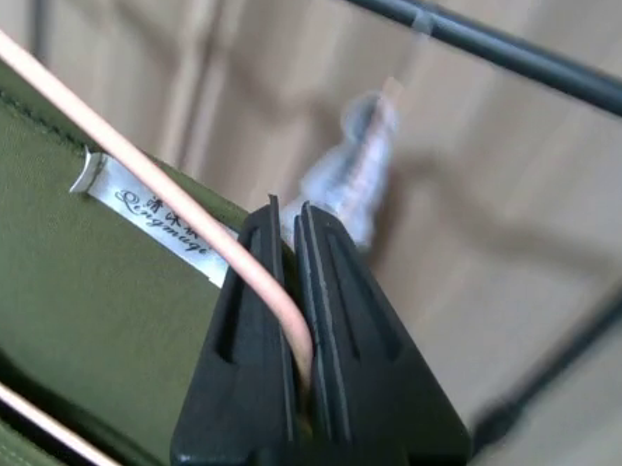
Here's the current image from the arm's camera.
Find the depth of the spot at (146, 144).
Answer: 31.7 inches
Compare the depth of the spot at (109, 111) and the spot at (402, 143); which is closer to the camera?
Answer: The spot at (402, 143)
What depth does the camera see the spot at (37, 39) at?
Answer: 29.9 inches
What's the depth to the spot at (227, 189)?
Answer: 31.1 inches
